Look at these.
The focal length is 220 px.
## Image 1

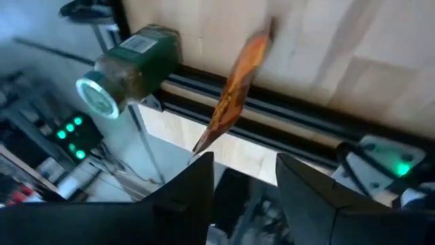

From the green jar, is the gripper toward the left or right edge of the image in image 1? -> right
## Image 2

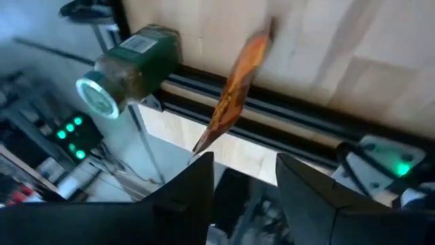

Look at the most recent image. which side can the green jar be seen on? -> left
